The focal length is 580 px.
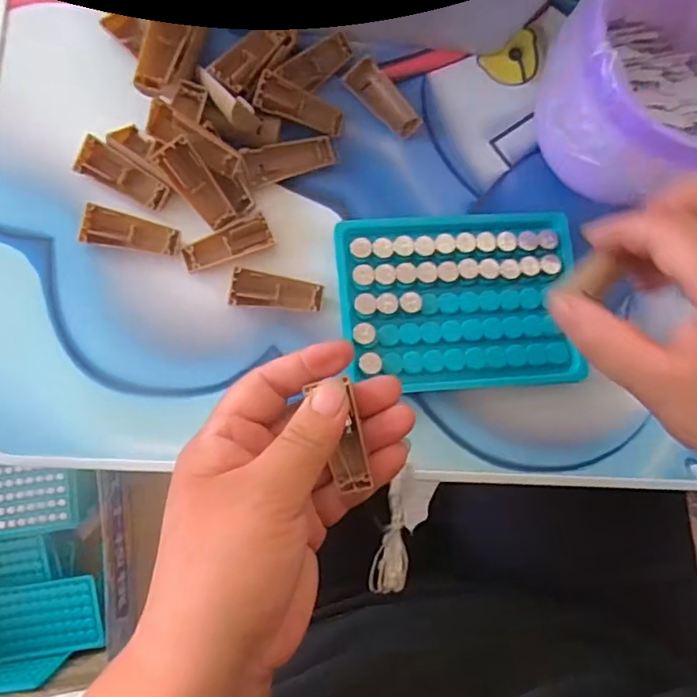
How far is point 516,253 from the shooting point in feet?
1.040

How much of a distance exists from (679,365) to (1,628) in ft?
2.609

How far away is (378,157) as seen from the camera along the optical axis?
1.094 ft

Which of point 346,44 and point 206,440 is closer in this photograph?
point 206,440

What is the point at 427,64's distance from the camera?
34.4 cm

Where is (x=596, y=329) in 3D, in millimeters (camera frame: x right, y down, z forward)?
(102, -8, 238)

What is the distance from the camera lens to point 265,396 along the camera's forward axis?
0.247m

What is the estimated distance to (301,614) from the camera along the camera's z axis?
0.230 meters

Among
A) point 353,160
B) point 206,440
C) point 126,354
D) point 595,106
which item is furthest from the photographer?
point 353,160

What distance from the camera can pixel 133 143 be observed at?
317 millimetres

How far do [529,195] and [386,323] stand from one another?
0.117 metres

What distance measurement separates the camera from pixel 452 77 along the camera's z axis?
13.63 inches

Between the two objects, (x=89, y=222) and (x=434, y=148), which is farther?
(x=434, y=148)

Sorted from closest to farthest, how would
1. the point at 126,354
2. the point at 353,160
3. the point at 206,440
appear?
the point at 206,440 → the point at 126,354 → the point at 353,160

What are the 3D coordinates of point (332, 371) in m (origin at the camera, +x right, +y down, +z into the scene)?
(-0.007, 0.010, 0.253)

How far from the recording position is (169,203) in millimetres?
311

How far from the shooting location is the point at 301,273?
310 millimetres

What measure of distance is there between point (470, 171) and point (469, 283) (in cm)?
7.2

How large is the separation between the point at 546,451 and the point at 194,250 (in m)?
0.223

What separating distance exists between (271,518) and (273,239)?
160 mm

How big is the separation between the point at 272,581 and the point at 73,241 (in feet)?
0.685

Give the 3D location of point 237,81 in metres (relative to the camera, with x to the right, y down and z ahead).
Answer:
(-0.060, -0.145, 0.313)

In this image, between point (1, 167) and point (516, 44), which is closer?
point (1, 167)
